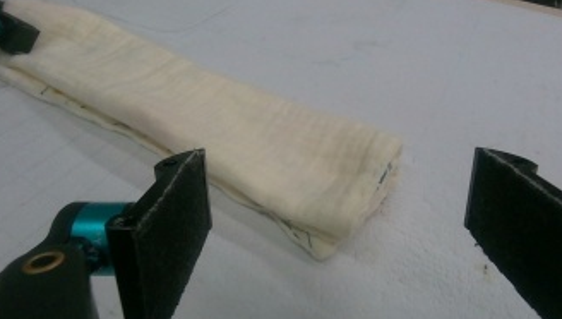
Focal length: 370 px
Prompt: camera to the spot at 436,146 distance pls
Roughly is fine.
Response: 214 millimeters

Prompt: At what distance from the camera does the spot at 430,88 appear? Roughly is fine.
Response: 254 millimeters

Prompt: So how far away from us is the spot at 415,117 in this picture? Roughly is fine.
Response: 233 millimeters

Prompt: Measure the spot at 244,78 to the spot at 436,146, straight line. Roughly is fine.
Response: 136 millimeters

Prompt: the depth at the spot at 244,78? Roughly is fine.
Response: 264 millimeters

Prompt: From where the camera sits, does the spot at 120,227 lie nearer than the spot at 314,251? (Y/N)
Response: Y

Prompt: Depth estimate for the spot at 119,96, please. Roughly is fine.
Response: 206 millimeters

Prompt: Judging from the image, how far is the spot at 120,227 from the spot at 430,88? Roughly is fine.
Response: 237 millimeters

